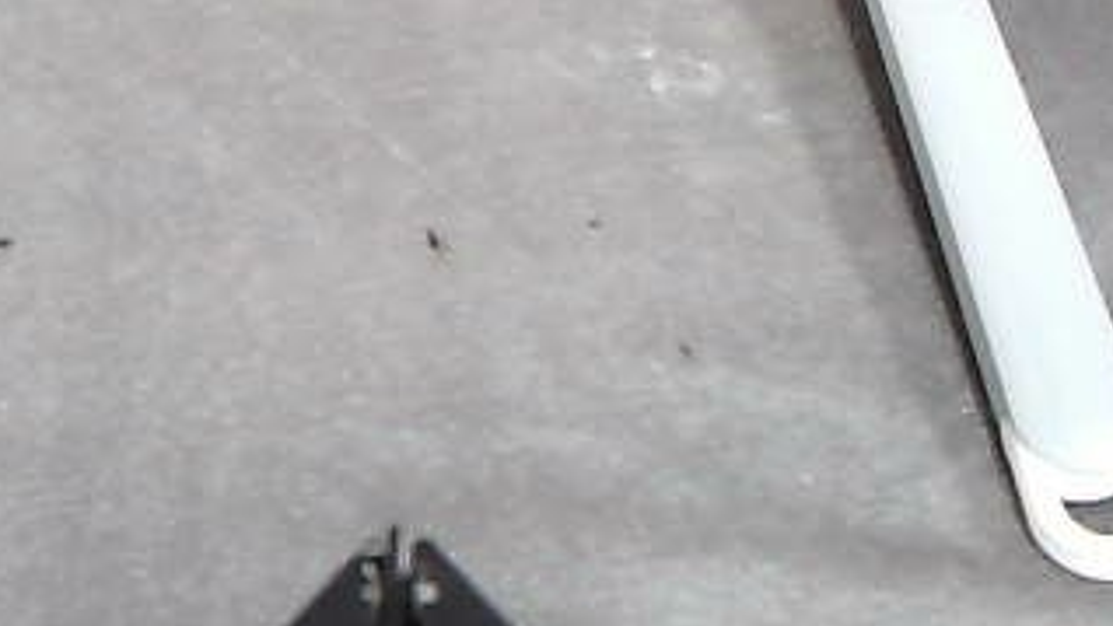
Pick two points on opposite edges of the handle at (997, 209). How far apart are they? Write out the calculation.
Actual size: about 2.0 cm
Edge pixels: (940, 228), (1059, 189)
Size in pixels = sqrt((1059 - 940)^2 + (228 - 189)^2) = 125 px
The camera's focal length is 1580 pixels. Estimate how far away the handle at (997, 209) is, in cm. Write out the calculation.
Depth = focal length * actual size / size in pixels = 1580 * 2.0 / 125 = 25.3 cm
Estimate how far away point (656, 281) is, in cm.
26.1
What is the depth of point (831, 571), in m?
0.22
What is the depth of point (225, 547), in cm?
22.1
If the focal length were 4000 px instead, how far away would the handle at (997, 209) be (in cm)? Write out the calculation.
Depth = focal length * actual size / size in pixels = 4000 * 2.0 / 125 = 64.0 cm
